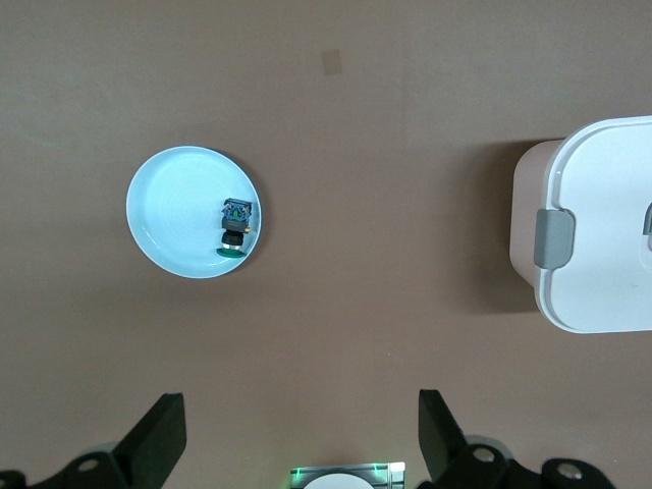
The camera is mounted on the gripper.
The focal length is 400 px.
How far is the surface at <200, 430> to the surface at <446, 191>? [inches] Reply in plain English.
The distance separating the surface at <200, 430> and the surface at <446, 191> is roughly 21.7 in.
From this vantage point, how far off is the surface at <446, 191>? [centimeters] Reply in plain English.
Relative to the camera, the surface at <446, 191> sits at a depth of 55.6 cm.
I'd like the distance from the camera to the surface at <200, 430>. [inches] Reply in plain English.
The surface at <200, 430> sits 25.8 in from the camera.
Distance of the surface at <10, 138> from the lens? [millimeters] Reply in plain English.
The range from the camera to the surface at <10, 138> is 530 mm.
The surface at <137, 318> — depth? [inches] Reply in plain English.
The surface at <137, 318> lies at roughly 23.7 in from the camera.
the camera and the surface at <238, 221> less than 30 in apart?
Yes.
